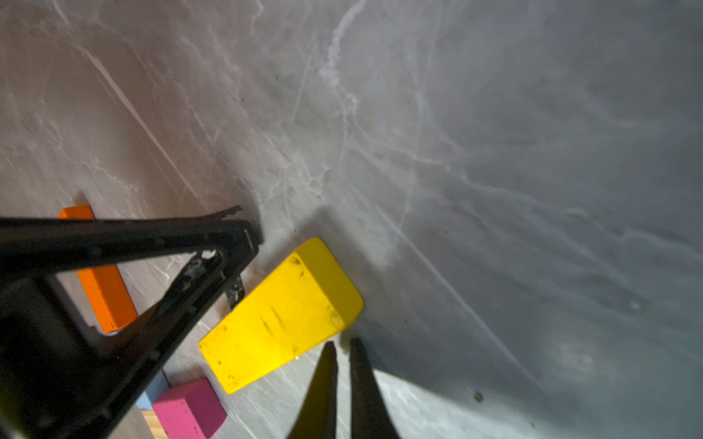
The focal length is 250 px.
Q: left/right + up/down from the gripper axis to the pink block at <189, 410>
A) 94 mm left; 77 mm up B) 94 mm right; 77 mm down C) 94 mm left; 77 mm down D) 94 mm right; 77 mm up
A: C
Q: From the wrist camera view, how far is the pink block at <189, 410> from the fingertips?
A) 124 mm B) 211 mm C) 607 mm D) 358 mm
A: A
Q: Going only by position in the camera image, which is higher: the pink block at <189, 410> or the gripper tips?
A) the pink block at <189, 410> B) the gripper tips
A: B
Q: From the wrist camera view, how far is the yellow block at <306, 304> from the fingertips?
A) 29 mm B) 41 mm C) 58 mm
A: A
